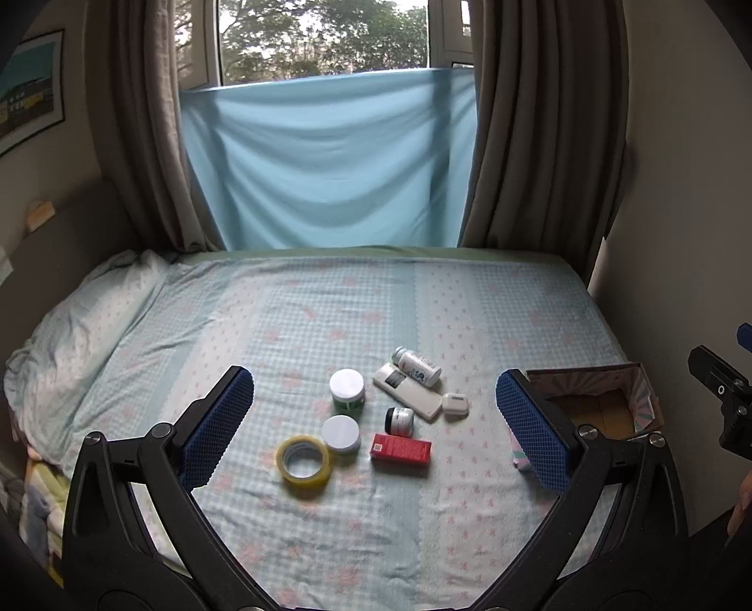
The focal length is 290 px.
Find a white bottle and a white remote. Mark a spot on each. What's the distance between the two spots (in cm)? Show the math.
White bottle: pixel (416, 365), depth ≈ 58.2 cm
White remote: pixel (407, 391), depth ≈ 56.3 cm
Offset in the image plane ≈ 5.4 cm
Depth offset = 58.2 - 56.3 = 1.9 cm
Total distance = √(offset in the image plane² + depth offset²) = √(5.4² + 1.9²) = 5.7 cm
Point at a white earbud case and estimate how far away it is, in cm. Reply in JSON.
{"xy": [455, 403], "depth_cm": 52.5}
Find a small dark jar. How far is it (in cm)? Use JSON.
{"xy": [400, 419], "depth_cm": 48.1}
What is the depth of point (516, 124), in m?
0.71
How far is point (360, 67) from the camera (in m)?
0.84
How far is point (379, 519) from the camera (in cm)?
36.9
